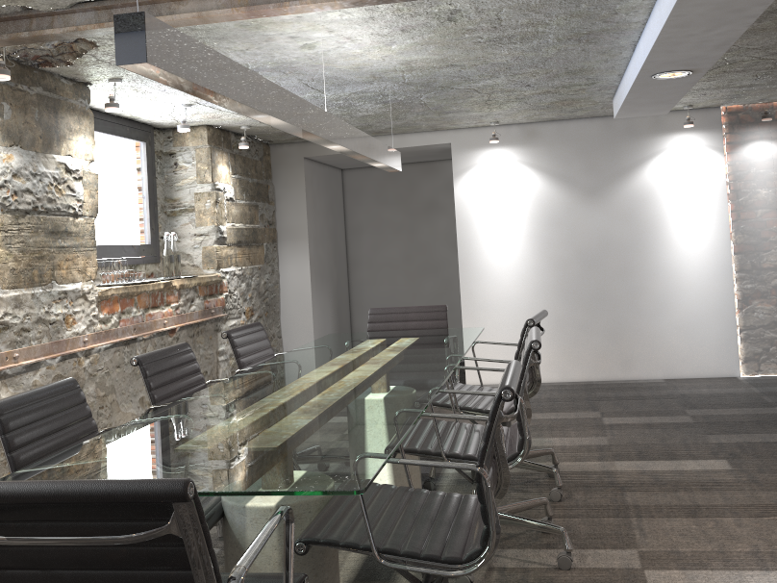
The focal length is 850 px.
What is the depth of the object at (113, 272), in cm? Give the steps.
Opposite edges: (99, 271), (132, 271)
Real size ~ 19.3 cm
Apparent size = 132 - 99 = 33 px
Depth = focal length * real size / apparent size = 850 * 19.3 / 33 = 497.1 cm
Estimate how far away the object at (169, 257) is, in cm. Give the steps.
Opposite edges: (168, 231), (169, 277)
Real size ~ 29.3 cm
Apparent size = sqrt((169 - 168)**2 + (277 - 231)**2) = 46 px
Depth = focal length * real size / apparent size = 850 * 29.3 / 46 = 541.4 cm
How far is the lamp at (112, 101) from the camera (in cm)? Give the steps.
Opposite edges: (115, 76), (111, 112)
Real size ~ 18.4 cm
Apparent size = sqrt((115 - 111)**2 + (112 - 76)**2) = 36 px
Depth = focal length * real size / apparent size = 850 * 18.4 / 36 = 434.4 cm
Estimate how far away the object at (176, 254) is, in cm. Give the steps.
Opposite edges: (175, 232), (176, 277)
Real size ~ 29.7 cm
Apparent size = sqrt((176 - 175)**2 + (277 - 232)**2) = 45 px
Depth = focal length * real size / apparent size = 850 * 29.7 / 45 = 561.0 cm
